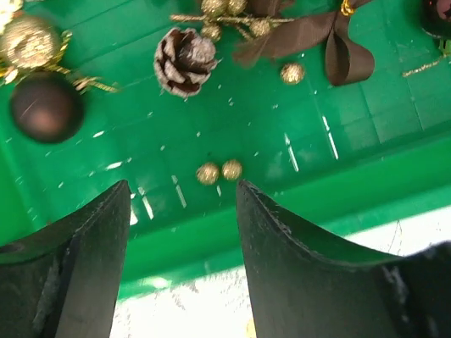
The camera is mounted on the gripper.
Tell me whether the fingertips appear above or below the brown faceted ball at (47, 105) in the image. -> Below.
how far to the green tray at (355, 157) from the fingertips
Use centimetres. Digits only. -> 13.5
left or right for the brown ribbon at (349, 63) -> right
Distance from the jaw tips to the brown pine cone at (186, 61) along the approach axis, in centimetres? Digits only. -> 8.1
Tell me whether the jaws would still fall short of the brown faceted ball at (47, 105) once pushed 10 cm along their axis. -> No.
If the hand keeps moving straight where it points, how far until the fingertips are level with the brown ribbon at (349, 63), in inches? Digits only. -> 3.1
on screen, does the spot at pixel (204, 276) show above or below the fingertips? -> Below.
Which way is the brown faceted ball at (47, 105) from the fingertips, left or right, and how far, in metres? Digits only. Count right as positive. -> -0.082
